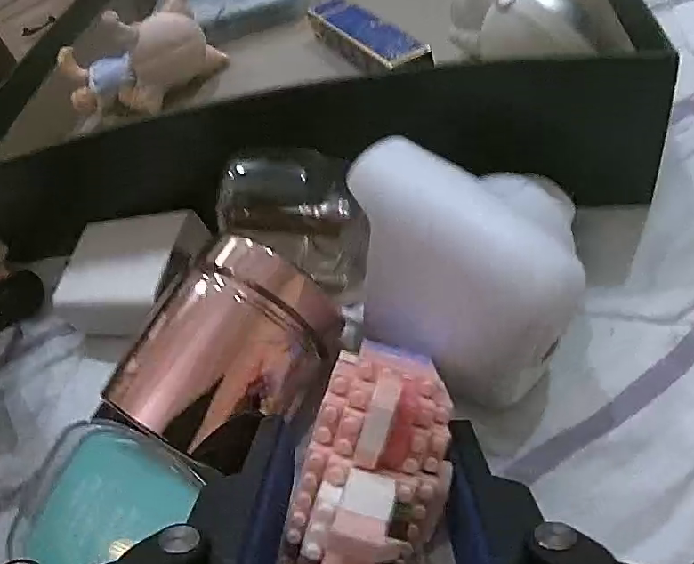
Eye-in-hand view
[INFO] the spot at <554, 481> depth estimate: 11.6 cm.
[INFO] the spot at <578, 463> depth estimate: 11.7 cm.
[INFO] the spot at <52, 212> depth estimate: 19.0 cm.
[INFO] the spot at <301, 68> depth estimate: 24.4 cm.
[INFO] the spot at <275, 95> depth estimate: 14.0 cm.
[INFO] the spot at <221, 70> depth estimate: 26.5 cm.
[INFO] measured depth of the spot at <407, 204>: 11.5 cm.
